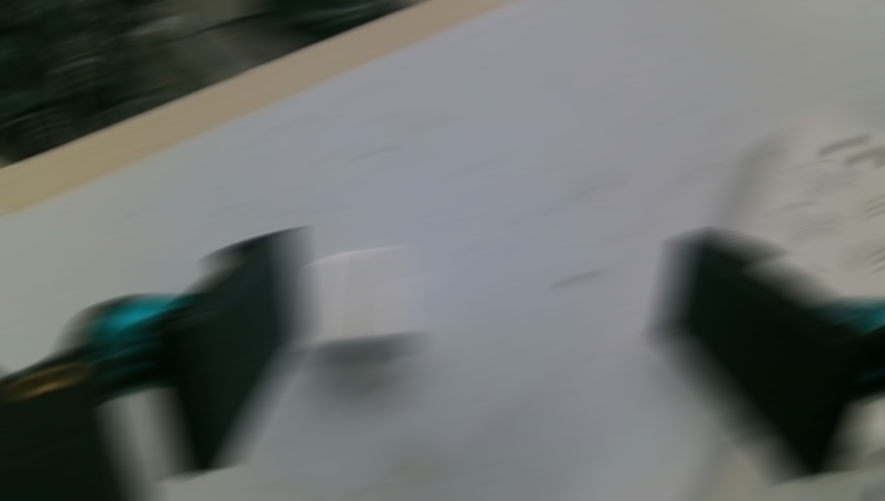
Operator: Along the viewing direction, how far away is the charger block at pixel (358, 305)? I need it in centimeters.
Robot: 20.7
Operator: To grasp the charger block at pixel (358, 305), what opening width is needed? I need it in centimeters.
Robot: 4.3
